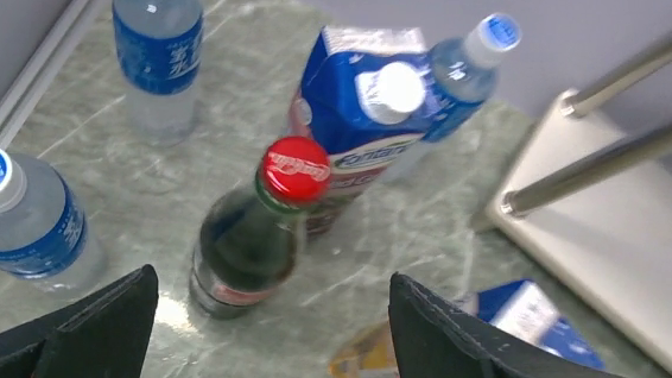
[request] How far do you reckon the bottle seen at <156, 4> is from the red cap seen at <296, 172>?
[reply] 19.7 cm
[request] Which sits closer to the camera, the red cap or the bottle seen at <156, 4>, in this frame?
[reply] the red cap
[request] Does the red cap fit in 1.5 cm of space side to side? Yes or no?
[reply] no
